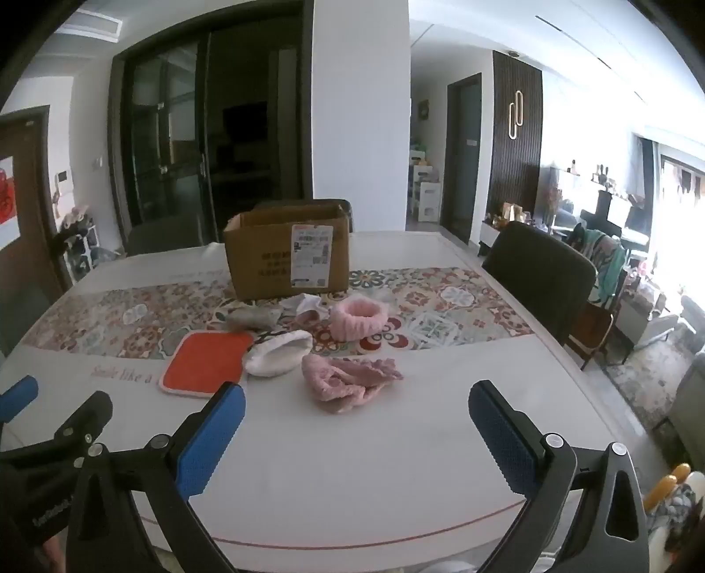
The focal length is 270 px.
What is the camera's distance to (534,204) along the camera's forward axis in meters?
2.48

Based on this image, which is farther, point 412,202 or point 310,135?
point 412,202

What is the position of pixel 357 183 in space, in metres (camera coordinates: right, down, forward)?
(0.004, -0.741, 1.570)

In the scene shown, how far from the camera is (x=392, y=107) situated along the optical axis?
4.345 feet

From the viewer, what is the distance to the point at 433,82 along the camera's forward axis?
9.426 ft

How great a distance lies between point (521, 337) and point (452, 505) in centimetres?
32.9

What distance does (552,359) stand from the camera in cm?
36.9

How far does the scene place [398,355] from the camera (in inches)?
15.61

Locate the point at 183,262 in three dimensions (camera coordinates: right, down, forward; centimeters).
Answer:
(-54.7, -13.0, 72.8)

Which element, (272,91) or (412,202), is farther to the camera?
(412,202)

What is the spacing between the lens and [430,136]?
11.264ft

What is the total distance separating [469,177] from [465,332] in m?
3.10

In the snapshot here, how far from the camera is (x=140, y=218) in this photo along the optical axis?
60.33 inches

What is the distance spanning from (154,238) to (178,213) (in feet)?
3.31

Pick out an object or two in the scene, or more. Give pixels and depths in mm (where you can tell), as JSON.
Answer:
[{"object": "pink fluffy ring-shaped headband", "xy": [359, 320]}, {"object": "crumpled pink fuzzy cloth", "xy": [348, 381], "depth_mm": 321}]

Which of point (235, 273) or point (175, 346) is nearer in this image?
point (175, 346)

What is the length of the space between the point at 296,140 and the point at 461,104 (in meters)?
2.60

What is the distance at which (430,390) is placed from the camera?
340mm
